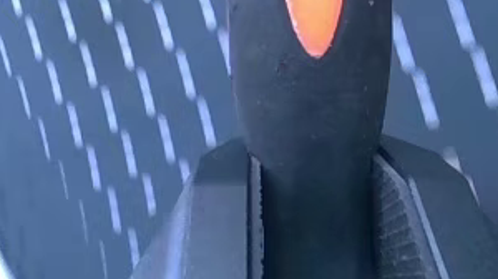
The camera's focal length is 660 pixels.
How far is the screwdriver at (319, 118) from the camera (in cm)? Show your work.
True span ≈ 1.8 cm
Opposite edges: (241, 118), (382, 118)
Span in pixels = 382 − 241 = 141 px
Distance = focal length × true span / span in pixels = 660 × 1.8 / 141 = 8.4 cm
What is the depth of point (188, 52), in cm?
21.5
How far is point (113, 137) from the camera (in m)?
0.238
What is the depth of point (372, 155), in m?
0.085
